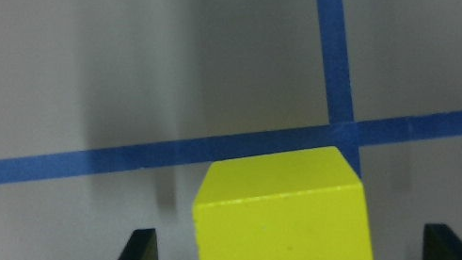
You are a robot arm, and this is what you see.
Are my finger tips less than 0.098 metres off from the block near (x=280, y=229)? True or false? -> True.
